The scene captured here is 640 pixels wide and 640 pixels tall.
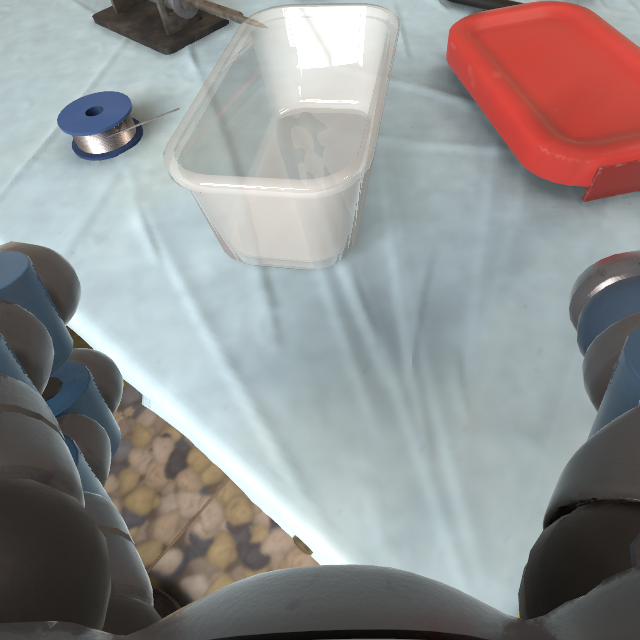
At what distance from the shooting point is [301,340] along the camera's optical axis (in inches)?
8.30

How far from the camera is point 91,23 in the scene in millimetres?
433

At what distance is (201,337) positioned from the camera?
217 mm

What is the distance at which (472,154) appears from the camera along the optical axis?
275mm

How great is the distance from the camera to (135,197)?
279 millimetres

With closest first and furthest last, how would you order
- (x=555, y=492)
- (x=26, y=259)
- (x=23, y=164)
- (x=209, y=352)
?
(x=555, y=492)
(x=26, y=259)
(x=209, y=352)
(x=23, y=164)

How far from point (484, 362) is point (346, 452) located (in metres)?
0.069

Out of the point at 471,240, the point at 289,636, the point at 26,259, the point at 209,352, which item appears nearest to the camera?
the point at 289,636

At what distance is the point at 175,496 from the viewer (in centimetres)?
85.2

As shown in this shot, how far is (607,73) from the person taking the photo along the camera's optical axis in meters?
0.270

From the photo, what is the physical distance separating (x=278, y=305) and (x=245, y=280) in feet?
0.080

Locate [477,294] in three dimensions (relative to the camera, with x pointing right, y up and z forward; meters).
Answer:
(0.073, 0.012, 0.216)

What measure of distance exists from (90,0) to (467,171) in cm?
44.0

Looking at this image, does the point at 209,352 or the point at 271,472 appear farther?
the point at 209,352

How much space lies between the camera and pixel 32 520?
0.047m

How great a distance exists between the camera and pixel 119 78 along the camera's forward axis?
0.368 metres

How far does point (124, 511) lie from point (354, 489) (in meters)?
0.818

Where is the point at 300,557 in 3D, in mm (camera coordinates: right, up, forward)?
(-32, -395, 776)

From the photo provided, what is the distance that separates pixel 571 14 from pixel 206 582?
85.8 centimetres

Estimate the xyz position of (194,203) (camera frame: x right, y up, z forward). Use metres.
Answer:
(-0.073, 0.068, 0.273)

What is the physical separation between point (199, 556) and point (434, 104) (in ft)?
2.554

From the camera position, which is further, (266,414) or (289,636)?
(266,414)

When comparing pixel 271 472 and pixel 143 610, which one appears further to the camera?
pixel 271 472
